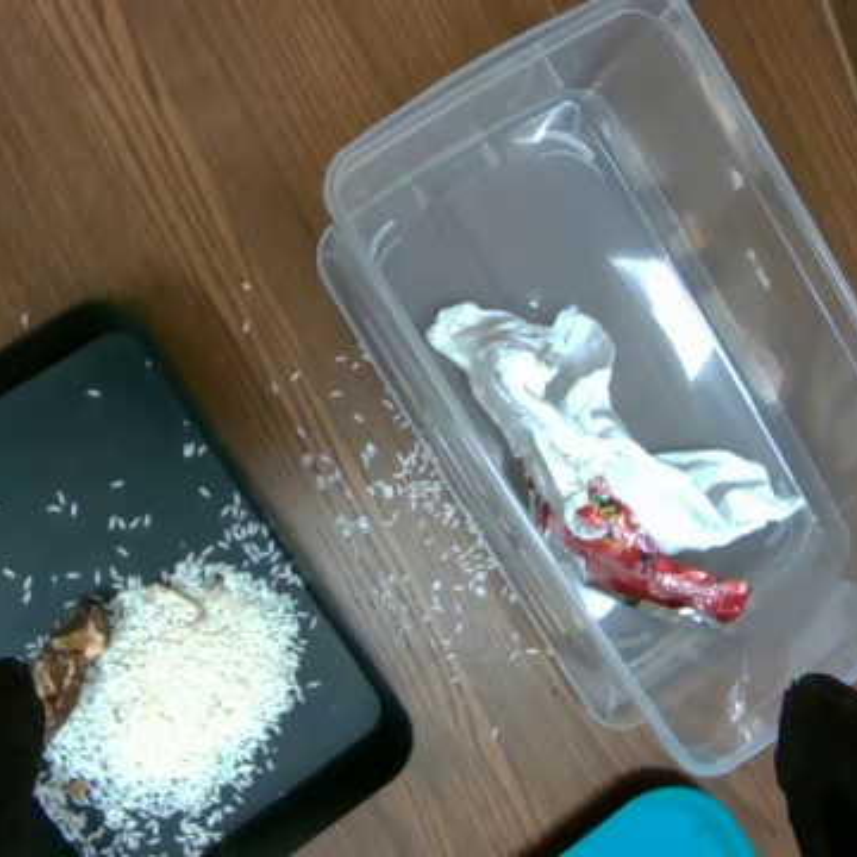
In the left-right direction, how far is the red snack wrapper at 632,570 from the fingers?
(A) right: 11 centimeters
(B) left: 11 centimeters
A
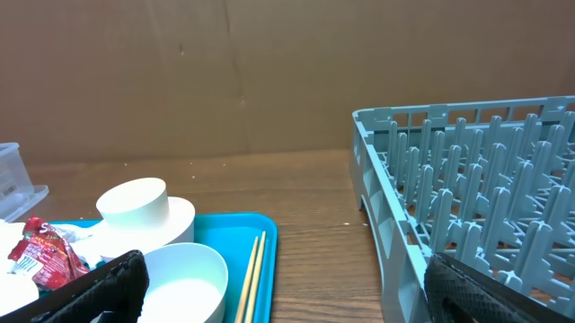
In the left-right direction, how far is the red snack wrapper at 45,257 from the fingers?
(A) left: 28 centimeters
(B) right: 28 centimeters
A
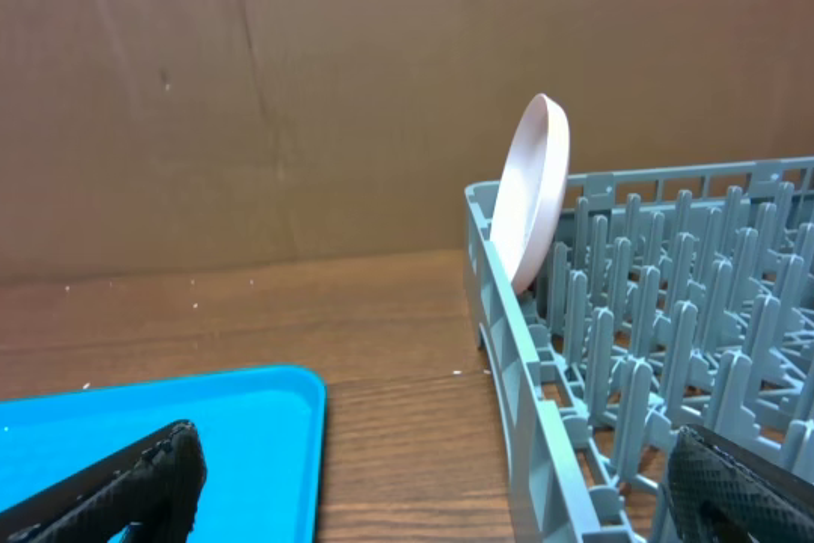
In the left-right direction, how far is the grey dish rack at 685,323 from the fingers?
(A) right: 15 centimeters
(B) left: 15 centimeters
A
